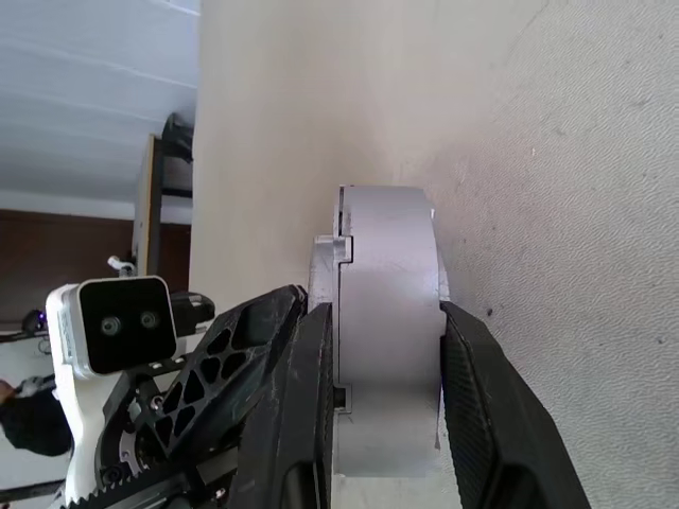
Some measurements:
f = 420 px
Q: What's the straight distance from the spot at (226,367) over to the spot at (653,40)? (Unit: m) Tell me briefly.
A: Going straight from the spot at (226,367) to the spot at (653,40) covers 0.140 m.
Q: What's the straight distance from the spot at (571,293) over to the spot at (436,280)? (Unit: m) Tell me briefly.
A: Going straight from the spot at (571,293) to the spot at (436,280) covers 0.044 m.
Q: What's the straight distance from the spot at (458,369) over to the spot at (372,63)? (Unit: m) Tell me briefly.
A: Going straight from the spot at (458,369) to the spot at (372,63) covers 0.164 m.
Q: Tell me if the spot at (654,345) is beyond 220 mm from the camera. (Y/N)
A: N
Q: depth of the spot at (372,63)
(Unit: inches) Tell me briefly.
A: Seen from the camera, the spot at (372,63) lies at a depth of 7.8 in.
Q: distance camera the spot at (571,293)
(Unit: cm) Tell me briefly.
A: From the viewpoint of this photo, the spot at (571,293) is 10.9 cm away.
